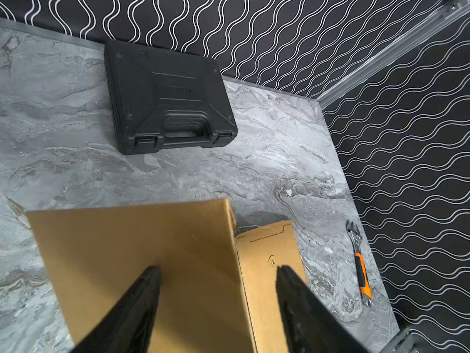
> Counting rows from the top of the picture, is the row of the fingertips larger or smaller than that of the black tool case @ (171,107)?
larger
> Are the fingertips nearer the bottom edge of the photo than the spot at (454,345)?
no
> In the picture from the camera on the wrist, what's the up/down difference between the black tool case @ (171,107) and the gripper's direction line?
1.9 cm up
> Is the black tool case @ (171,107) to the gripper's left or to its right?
left
